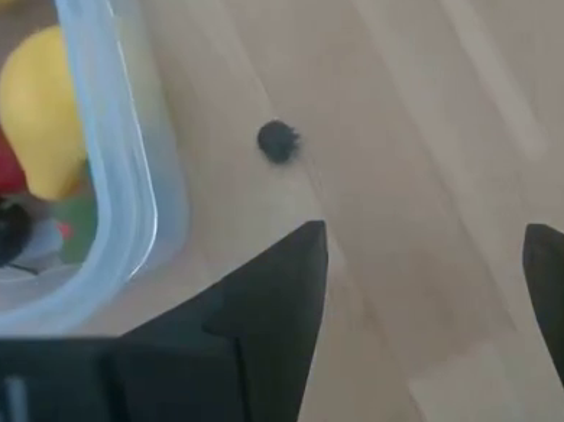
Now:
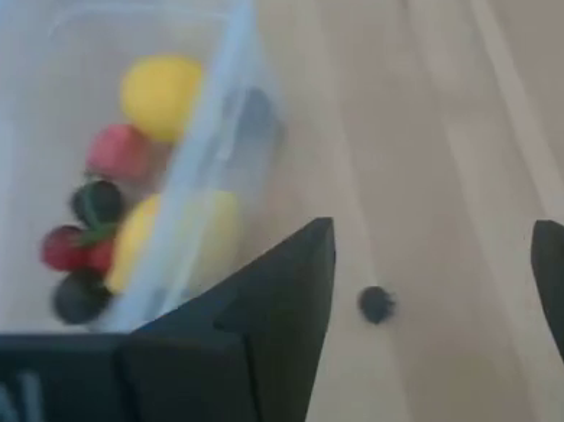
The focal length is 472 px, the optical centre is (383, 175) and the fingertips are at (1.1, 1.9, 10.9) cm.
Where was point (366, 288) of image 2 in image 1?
[266, 124]
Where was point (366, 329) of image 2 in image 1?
[268, 170]
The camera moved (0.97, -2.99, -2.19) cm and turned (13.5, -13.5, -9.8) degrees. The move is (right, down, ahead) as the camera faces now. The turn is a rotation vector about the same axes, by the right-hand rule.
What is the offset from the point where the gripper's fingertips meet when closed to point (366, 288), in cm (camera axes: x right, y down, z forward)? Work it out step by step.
In image 1: (266, 124)
Lens distortion: small
Corrected for the turn = (266, 124) rotated by (-13.5, 13.5, 9.8) degrees = (380, 226)
Parallax in y = 226 - 288 = -62 px
Pixels from centre = 226 - 175 = 51 px
Depth = (focal length * move down - pixels from centre * move ahead) / parallax = (472 * (-2.99) - 51 * (-2.19)) / (-62) = (-1411.28 - (-111.69)) / (-62) = -1299.59 / (-62) = 21.0 cm
Right of the camera = (x - centre x) * depth / focal length = (366 - 383) * 21.0 / 472 = -0.8 cm
Down from the camera = (y - centre y) * depth / focal length = (288 - 175) * 21.0 / 472 = 5.0 cm
From the fingertips = (right, down, depth) - fingertips = (-0.8, 5.0, 21.0) - (1.1, 1.9, 10.9) = (-1.9, 3.1, 10.1) cm
Would the fingertips close on that exact spot? no
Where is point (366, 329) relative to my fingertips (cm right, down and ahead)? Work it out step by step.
In image 1: (268, 170)
Lens distortion: small
Corrected for the turn = (268, 170) rotated by (-13.5, 13.5, 9.8) degrees = (373, 271)
Parallax in y = 271 - 329 = -58 px
Pixels from centre = 271 - 175 = 96 px
Depth = (focal length * move down - pixels from centre * move ahead) / parallax = (472 * (-2.99) - 96 * (-2.19)) / (-58) = (-1411.28 - (-210.24)) / (-58) = -1201.04 / (-58) = 20.7 cm
Right of the camera = (x - centre x) * depth / focal length = (366 - 383) * 20.7 / 472 = -0.7 cm
Down from the camera = (y - centre y) * depth / focal length = (329 - 175) * 20.7 / 472 = 6.8 cm
From the fingertips = (right, down, depth) - fingertips = (-0.7, 6.8, 20.7) - (1.1, 1.9, 10.9) = (-1.8, 4.9, 9.8) cm
Would the fingertips close on that exact spot? no
